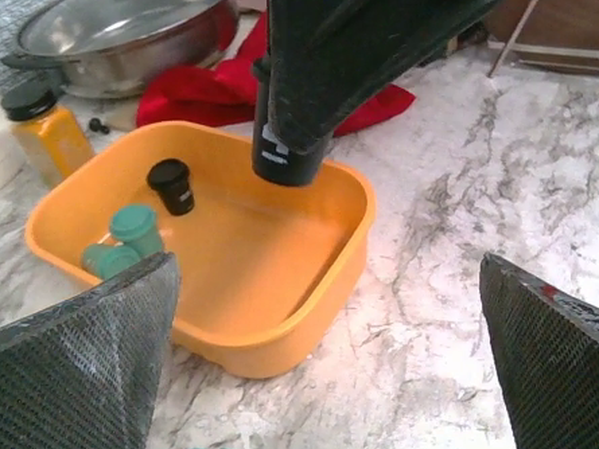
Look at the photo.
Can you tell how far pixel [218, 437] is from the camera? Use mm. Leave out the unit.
328
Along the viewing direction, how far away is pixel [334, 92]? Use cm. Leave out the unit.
15.5
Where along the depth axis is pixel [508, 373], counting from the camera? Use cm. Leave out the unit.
12.5
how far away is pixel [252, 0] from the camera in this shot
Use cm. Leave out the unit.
70.6
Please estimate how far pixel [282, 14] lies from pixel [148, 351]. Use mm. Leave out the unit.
93
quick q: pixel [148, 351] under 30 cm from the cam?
yes
